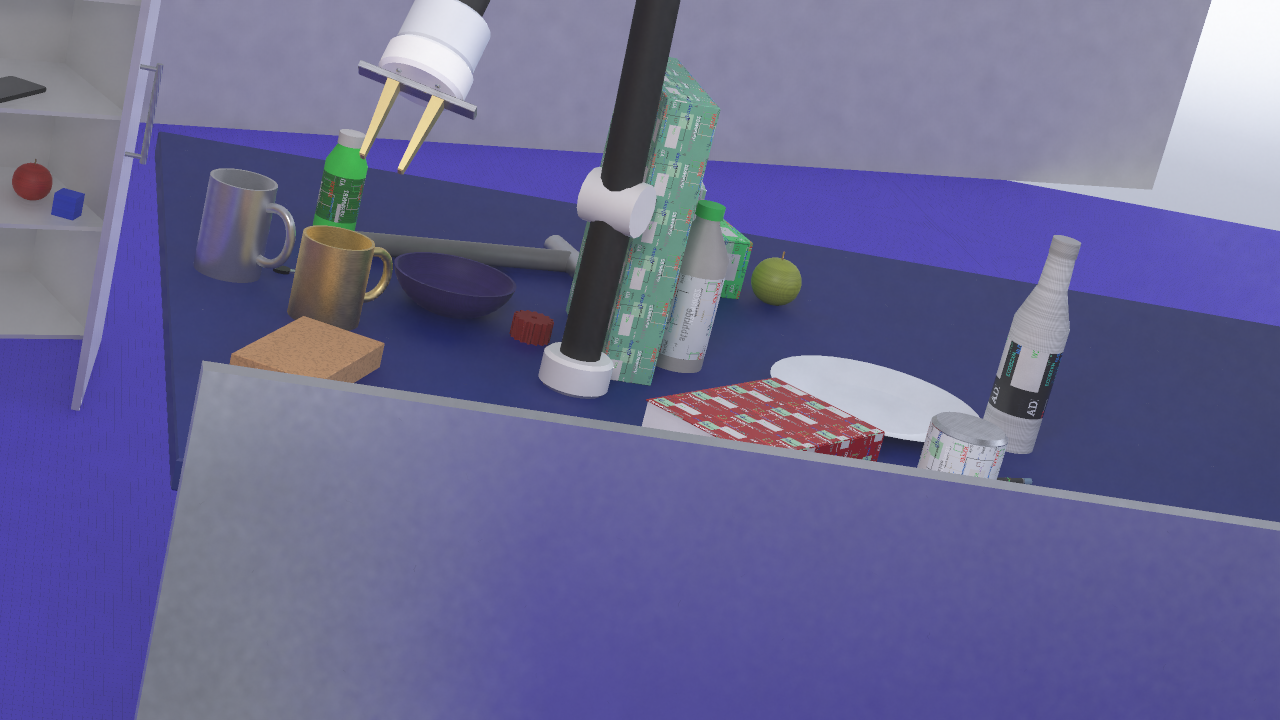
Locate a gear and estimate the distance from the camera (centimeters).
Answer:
(531, 327), 252.7 centimeters

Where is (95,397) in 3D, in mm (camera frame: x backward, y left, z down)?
(-4103, 918, 63)

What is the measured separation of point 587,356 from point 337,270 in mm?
261

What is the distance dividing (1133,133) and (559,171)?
2.262m

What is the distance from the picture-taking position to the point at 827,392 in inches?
102.56

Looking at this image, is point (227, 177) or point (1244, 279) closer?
point (227, 177)

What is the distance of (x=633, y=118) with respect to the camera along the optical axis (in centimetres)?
232.7

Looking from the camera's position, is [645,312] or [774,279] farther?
[774,279]

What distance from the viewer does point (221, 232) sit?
8.134ft

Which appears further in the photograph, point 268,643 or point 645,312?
point 645,312

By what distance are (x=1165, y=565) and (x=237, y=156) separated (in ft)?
4.429

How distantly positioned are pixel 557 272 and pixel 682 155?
41.9 centimetres

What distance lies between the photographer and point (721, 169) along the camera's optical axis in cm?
668.4

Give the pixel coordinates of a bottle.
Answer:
(342, 183)

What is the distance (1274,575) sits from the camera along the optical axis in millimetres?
2077

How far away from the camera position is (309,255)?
2410 mm

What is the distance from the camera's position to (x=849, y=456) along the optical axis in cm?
239.4

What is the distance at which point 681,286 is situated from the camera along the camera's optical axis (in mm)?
2535

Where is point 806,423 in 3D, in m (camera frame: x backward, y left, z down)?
(-2.396, -0.164, 0.063)
